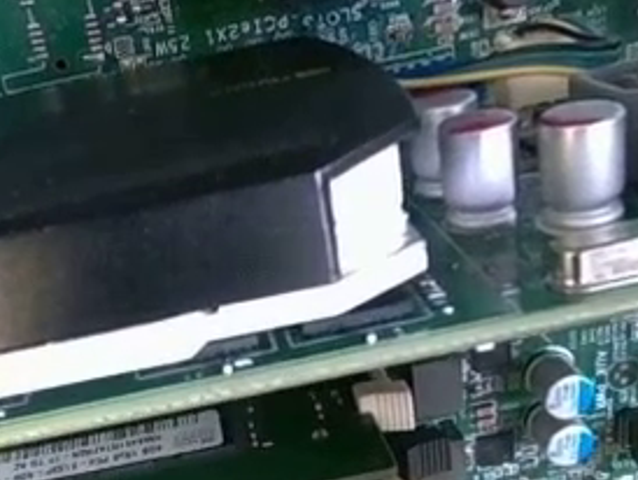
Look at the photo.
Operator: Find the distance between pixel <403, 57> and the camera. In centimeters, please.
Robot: 13.4
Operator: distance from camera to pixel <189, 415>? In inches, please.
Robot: 5.2
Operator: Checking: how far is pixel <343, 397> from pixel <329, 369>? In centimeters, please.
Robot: 7.1
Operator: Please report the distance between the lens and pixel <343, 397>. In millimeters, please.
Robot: 133
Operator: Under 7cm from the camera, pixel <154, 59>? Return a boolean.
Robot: false
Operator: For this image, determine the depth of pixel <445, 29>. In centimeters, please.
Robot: 13.2
